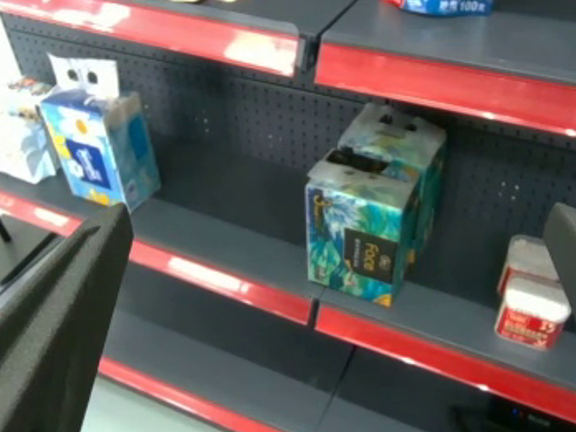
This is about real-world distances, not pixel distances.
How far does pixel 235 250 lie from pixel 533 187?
18.86 inches

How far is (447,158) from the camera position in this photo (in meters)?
0.859

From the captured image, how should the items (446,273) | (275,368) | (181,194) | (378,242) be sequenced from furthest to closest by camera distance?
1. (275,368)
2. (181,194)
3. (446,273)
4. (378,242)

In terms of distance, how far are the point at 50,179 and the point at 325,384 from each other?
0.671 meters

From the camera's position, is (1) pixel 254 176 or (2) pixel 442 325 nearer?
(2) pixel 442 325

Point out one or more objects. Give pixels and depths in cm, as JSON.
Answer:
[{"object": "small jar", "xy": [533, 295], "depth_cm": 69.0}, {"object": "green box", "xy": [376, 201], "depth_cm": 66.9}]

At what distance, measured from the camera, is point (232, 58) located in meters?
0.570

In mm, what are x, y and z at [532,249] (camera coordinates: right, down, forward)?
(348, 49, 756)

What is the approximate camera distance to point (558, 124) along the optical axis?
0.461 metres

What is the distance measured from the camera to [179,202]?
0.965 m

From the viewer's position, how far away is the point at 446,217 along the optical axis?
90.8 cm

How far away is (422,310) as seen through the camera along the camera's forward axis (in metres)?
0.772

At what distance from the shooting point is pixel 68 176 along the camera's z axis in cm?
94.7

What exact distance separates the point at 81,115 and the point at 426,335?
0.611 meters

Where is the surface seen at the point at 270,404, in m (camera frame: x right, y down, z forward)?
(-0.036, 0.382, 1.061)

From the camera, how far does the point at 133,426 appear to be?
3.777 feet

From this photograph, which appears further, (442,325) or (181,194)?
(181,194)

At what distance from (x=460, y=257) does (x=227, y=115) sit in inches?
19.52
